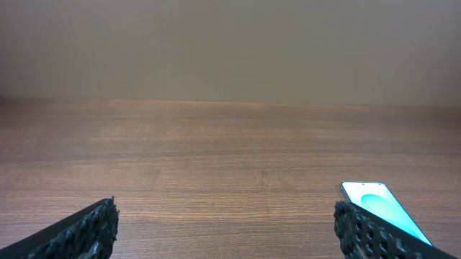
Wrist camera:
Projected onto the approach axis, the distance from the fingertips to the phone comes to 19.5 cm.
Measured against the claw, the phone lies right.
